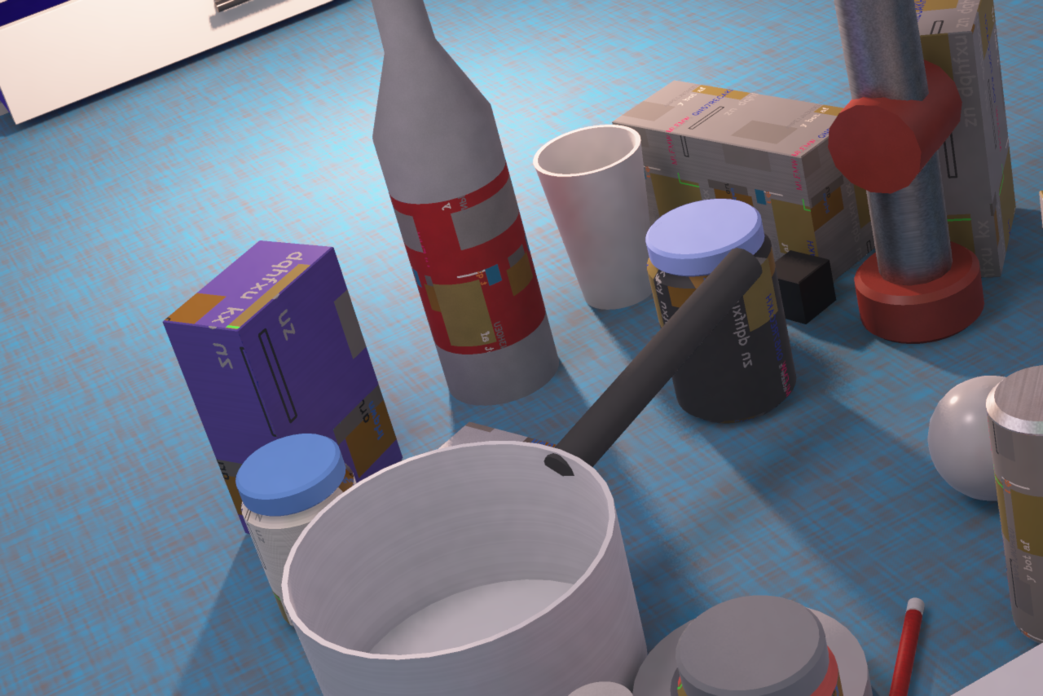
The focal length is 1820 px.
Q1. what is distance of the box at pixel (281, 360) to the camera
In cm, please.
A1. ~104.5 cm

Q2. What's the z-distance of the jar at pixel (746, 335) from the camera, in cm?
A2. ~106.2 cm

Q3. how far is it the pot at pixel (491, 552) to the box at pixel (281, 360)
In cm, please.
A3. ~16.6 cm

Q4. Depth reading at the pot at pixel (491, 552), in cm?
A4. ~100.4 cm

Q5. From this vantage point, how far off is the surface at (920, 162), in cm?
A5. ~105.2 cm

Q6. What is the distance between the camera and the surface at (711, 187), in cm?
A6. ~123.2 cm

